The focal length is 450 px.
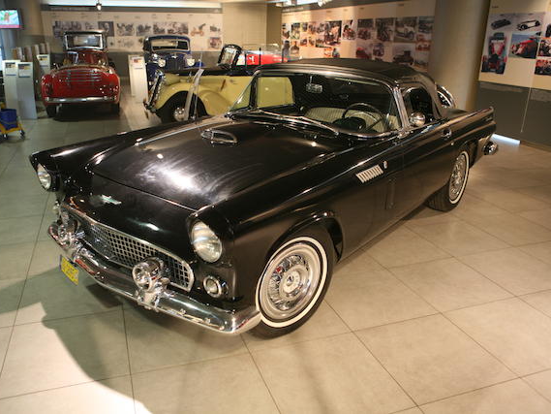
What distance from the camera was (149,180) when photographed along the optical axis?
2.53 m

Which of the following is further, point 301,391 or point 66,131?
point 66,131

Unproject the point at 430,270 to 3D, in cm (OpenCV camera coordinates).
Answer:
(117, 48, 344)

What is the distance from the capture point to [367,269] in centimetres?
342

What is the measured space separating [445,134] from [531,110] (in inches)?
180

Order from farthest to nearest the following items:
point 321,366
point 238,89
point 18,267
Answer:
1. point 238,89
2. point 18,267
3. point 321,366

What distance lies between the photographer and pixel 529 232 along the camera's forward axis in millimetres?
4211

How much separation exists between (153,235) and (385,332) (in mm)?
1481

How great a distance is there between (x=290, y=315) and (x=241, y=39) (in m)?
15.7

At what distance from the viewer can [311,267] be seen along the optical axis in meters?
2.62

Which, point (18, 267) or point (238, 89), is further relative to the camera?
point (238, 89)

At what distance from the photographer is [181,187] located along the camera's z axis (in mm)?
2428

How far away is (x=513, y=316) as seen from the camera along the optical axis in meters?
2.92

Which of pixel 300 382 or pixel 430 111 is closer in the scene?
pixel 300 382

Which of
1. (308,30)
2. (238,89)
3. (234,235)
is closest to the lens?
(234,235)

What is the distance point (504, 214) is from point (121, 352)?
386 centimetres

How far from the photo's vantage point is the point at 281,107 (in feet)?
12.4

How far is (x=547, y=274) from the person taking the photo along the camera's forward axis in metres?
3.45

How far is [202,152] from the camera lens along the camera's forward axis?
113 inches

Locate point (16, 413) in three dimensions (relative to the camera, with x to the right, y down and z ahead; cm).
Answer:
(-119, 95, 205)

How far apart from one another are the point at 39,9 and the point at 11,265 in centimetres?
1452

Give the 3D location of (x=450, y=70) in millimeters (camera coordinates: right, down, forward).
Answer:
(3066, -2391, 8008)

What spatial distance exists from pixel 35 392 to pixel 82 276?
3.71ft
